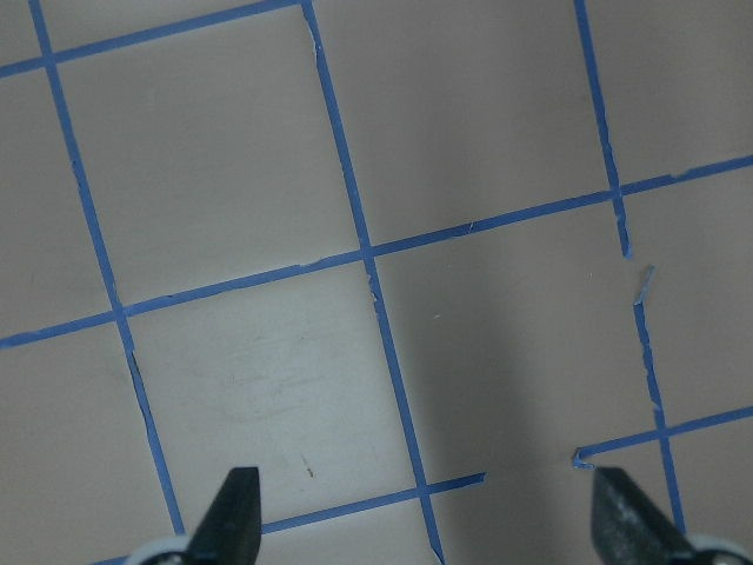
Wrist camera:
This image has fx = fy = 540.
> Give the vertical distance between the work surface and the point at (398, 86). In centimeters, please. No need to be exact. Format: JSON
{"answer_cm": 0}
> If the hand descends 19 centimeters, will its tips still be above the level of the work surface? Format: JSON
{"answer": true}
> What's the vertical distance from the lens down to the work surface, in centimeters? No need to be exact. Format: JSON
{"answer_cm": 52}
